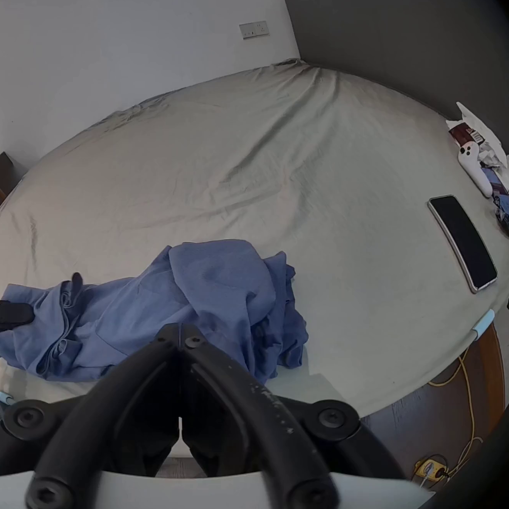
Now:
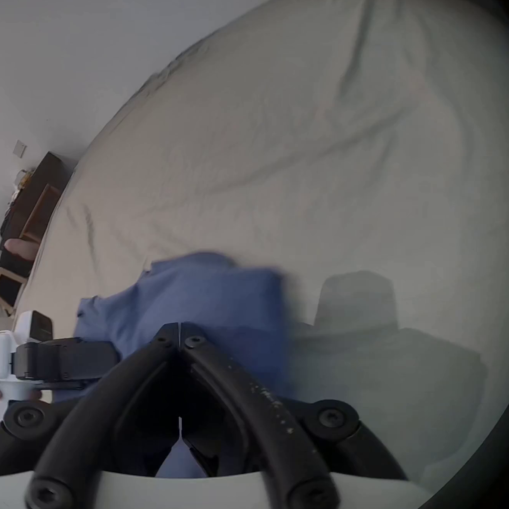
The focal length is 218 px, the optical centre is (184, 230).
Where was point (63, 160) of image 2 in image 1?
[15, 165]
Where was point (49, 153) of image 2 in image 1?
[3, 153]
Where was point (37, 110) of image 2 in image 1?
[7, 109]
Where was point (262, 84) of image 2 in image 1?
[186, 157]
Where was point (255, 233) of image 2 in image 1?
[146, 255]
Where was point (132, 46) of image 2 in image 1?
[108, 79]
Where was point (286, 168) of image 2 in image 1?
[174, 220]
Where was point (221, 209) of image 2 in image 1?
[131, 239]
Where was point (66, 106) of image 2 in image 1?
[34, 115]
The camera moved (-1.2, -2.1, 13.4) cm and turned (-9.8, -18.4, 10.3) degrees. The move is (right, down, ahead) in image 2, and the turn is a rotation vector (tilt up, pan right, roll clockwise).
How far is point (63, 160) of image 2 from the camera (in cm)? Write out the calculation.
Same point in image 1: (15, 165)
Lens distortion: too large to triangulate
Depth by eye ~ 159.7 cm
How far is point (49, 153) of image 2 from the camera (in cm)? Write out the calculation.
Same point in image 1: (3, 153)
Lens distortion: too large to triangulate
Depth by eye ~ 149.6 cm
